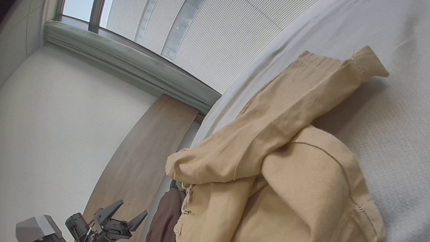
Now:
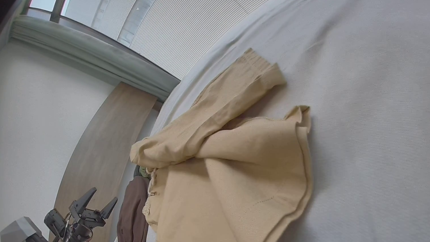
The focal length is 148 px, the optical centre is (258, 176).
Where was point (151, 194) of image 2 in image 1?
[185, 212]
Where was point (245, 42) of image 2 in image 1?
[296, 47]
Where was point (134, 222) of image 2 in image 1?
[164, 237]
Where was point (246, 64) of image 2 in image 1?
[306, 67]
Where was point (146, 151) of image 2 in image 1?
[182, 167]
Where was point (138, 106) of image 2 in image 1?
[180, 118]
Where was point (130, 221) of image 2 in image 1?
[159, 236]
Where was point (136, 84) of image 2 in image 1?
[178, 97]
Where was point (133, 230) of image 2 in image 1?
out of view
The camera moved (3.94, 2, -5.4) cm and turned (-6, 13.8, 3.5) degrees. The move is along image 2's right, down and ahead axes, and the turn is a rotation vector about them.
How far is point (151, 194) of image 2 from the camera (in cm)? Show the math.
In image 1: (185, 212)
Lens distortion: too large to triangulate
Depth by eye: about 34.6 cm
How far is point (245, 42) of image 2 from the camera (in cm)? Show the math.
In image 1: (296, 47)
Lens distortion: too large to triangulate
Depth by eye: about 30.2 cm
